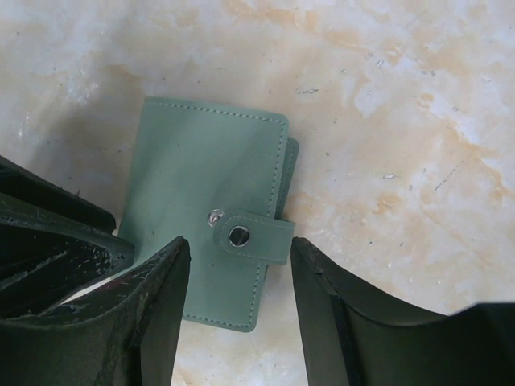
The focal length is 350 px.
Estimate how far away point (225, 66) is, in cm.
18.0
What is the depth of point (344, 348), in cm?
7.2
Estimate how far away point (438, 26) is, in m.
0.179
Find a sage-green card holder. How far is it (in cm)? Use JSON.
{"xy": [216, 150], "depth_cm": 16.2}
